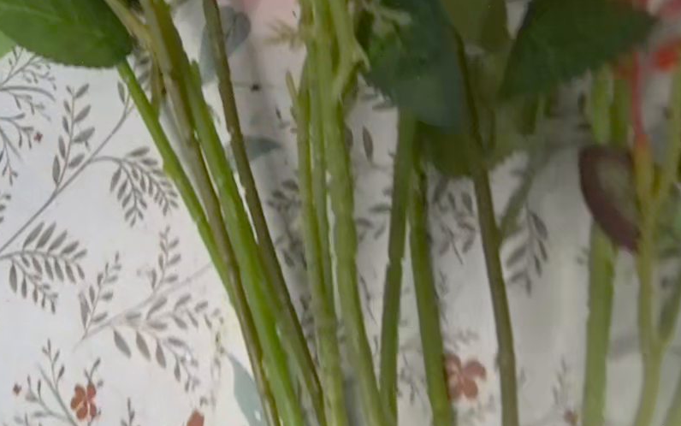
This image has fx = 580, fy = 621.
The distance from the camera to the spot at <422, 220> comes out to seventeen centimetres.
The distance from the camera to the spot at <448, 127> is thirteen centimetres.
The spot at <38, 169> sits twenty-three centimetres from the camera.
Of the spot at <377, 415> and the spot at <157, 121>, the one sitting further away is the spot at <157, 121>.
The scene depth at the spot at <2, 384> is twenty-three centimetres.
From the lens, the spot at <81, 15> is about twenty centimetres away.
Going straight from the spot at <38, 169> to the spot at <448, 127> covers eighteen centimetres.
